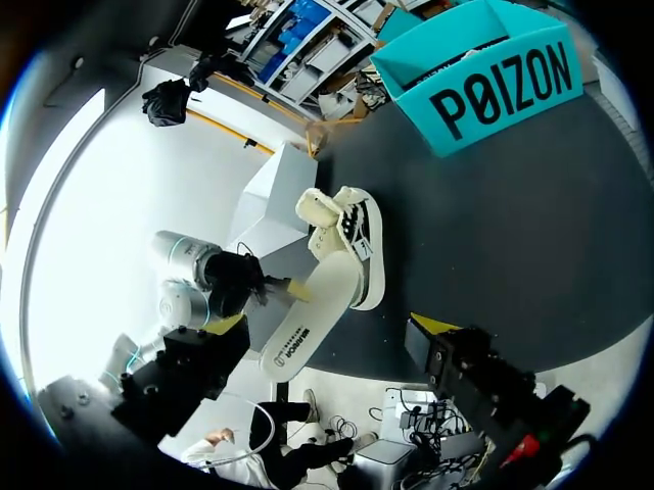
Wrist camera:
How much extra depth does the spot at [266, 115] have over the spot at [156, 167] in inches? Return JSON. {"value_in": 25.4}
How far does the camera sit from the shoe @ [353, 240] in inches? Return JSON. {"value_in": 13.7}
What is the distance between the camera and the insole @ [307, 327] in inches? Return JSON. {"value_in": 11.5}
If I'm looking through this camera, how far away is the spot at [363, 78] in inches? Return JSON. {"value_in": 56.8}
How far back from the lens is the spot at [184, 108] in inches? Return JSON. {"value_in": 39.4}
